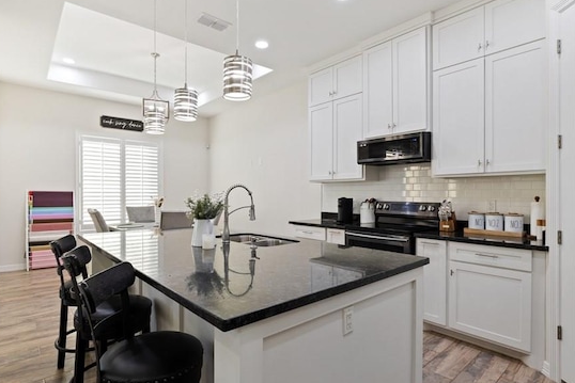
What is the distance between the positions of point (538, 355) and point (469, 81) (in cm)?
220

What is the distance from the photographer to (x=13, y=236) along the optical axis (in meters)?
5.22

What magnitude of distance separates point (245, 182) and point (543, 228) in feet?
15.4

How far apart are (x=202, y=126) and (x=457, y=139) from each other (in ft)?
18.5

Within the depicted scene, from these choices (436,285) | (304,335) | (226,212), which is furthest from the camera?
(436,285)

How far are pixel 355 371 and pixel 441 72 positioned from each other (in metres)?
2.78

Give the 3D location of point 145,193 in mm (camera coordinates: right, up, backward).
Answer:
(-2846, -44, -6557)

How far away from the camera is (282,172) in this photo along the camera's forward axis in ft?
17.9

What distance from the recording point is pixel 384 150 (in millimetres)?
3525

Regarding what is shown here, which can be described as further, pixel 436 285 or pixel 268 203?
pixel 268 203

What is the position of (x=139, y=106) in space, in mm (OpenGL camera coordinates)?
(-2924, 1684, -6458)

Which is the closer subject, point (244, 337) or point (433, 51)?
point (244, 337)

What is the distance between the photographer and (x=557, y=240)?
7.29 ft

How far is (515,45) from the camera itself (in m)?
2.70

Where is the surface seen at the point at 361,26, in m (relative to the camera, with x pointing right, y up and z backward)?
(0.75, 1.68, -3.40)

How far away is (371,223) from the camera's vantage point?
3800mm

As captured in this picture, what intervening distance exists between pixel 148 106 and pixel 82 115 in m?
3.37

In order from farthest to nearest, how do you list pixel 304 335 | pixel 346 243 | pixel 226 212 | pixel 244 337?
pixel 346 243, pixel 226 212, pixel 304 335, pixel 244 337

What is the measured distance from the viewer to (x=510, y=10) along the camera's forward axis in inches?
108

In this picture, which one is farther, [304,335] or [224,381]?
[304,335]

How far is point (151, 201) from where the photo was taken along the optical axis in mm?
6659

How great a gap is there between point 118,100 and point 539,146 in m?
6.36

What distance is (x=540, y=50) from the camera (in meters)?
2.58
